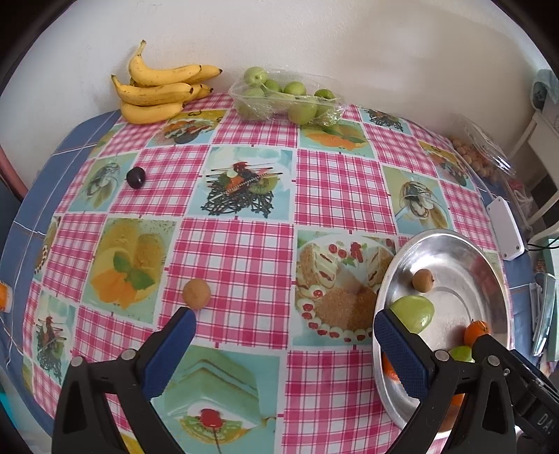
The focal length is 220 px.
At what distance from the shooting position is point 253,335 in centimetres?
17.4

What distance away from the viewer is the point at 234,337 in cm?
17.1

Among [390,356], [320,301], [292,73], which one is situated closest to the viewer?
[390,356]

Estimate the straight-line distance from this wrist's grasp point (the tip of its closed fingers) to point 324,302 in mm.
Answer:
74

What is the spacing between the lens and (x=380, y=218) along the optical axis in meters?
0.24

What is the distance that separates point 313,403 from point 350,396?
3.4 centimetres

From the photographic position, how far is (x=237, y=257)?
205 mm

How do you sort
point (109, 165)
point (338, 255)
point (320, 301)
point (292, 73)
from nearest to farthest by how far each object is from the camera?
point (320, 301) < point (338, 255) < point (109, 165) < point (292, 73)

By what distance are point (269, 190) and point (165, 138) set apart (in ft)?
0.69

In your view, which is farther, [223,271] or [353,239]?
[353,239]

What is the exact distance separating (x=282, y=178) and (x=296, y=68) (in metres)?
0.27

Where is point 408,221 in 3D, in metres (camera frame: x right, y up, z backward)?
(0.159, 0.031, -0.240)

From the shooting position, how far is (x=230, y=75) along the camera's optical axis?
0.33m

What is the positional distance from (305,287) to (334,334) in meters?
0.05

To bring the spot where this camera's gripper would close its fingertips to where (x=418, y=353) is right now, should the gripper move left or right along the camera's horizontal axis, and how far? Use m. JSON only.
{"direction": "right", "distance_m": 0.055}

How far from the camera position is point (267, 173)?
0.26 metres

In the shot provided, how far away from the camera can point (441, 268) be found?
21.2cm

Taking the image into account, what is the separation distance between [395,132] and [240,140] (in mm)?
296

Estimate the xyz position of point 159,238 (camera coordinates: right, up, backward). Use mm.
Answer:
(-136, 9, -207)

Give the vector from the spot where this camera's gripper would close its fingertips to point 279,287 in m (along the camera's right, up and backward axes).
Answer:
(-0.003, -0.003, -0.065)

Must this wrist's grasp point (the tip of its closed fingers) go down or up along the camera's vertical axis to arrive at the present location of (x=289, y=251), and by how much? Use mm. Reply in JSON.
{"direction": "up", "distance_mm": 30}

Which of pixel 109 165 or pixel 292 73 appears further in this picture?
pixel 292 73

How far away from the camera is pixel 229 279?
195mm

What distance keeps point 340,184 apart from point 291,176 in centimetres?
6.2

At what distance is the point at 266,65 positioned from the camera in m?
0.31

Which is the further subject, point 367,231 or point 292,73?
point 292,73

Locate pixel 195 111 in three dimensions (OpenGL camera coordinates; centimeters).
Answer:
(-16.8, 25.7, -32.6)
